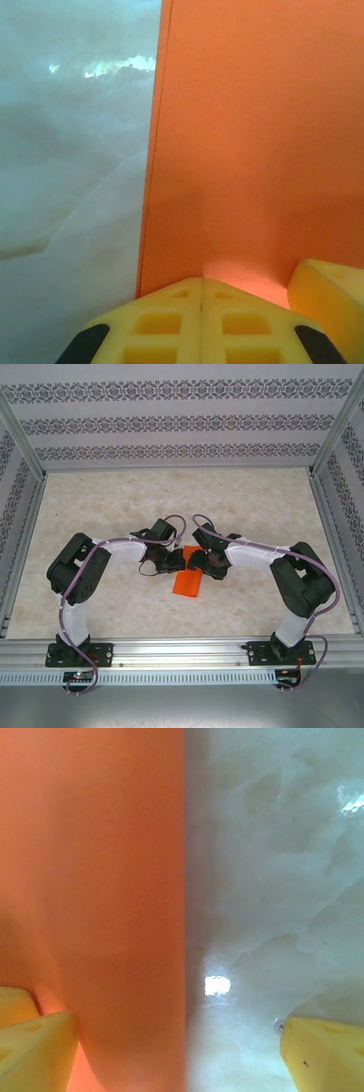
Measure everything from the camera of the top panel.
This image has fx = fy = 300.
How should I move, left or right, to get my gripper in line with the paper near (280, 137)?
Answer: Right.
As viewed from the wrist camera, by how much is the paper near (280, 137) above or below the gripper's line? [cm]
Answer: Around 4.7cm up, I think.
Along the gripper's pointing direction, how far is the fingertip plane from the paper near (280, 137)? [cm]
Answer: 1.0cm.
